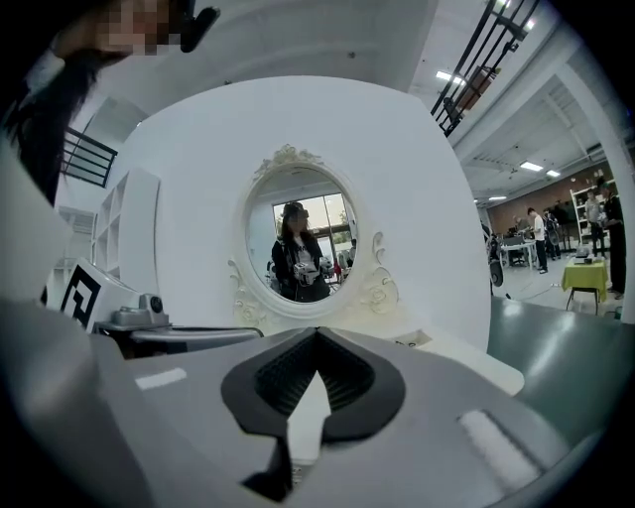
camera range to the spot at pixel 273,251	60 cm
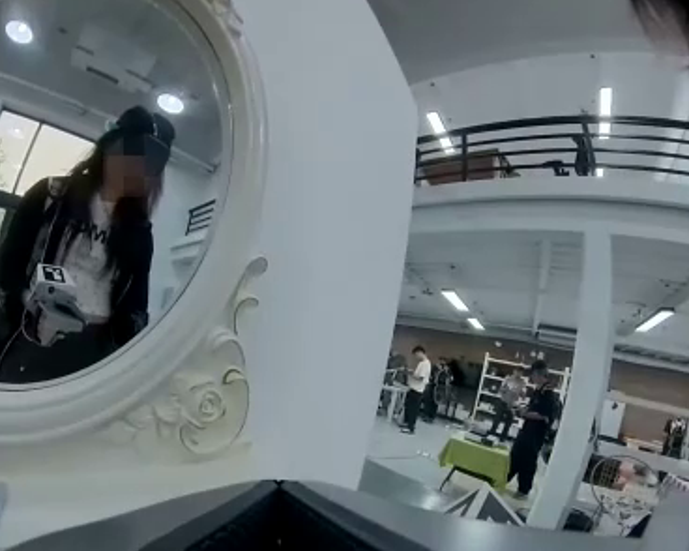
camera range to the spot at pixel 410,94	110 cm
